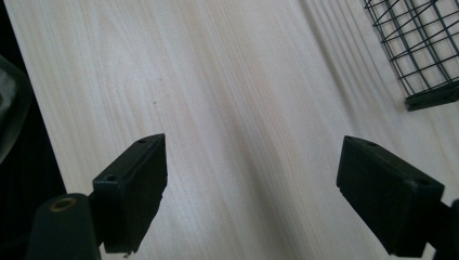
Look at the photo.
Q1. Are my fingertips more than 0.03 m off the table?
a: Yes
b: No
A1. a: Yes

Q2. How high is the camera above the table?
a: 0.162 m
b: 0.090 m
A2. a: 0.162 m

